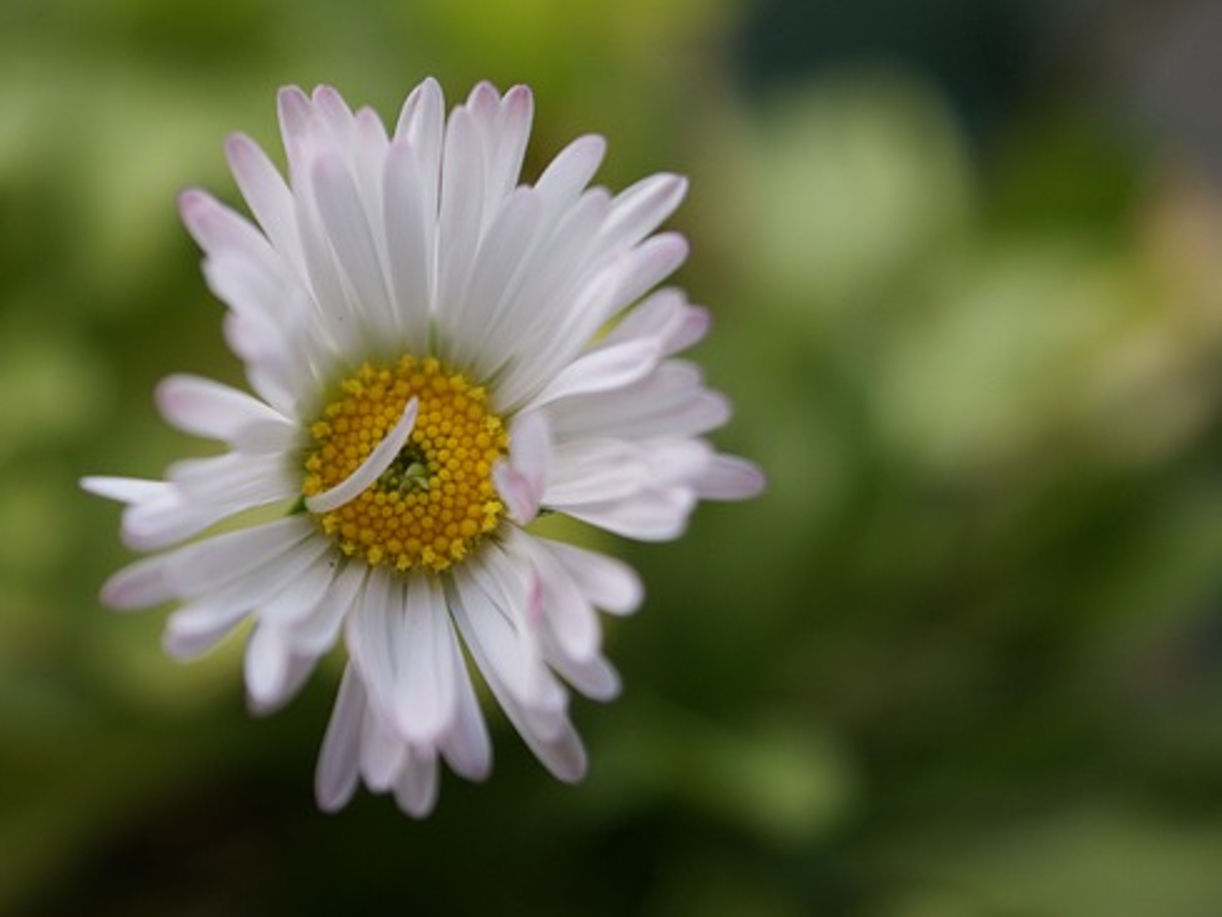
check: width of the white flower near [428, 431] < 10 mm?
no
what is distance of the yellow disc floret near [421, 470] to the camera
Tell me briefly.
100 mm or so.
